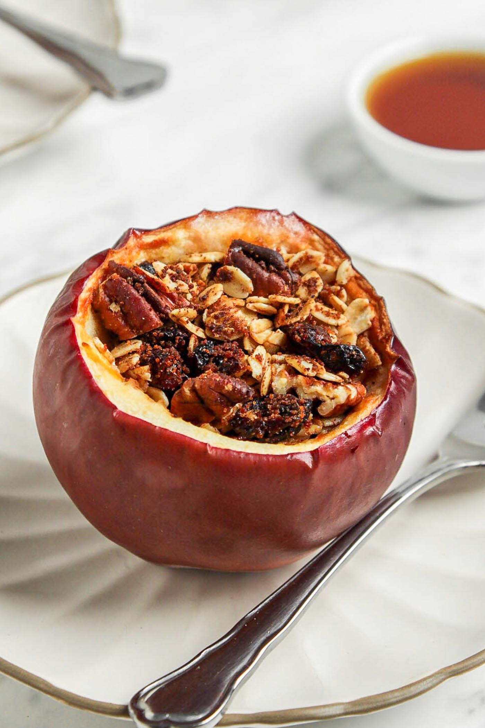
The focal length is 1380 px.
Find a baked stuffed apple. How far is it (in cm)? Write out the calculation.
Pixel: (222, 391)
Opposite edges: (33, 376), (414, 405)
Span in pixels = sqrt((414 - 33)^2 + (405 - 376)^2) = 382 px
Actual span ≈ 7.9 cm
Depth = focal length * actual span / span in pixels = 1380 * 7.9 / 382 = 28.5 cm
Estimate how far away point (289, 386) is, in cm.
28.5
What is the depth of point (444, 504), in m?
0.32
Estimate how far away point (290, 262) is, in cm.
31.0
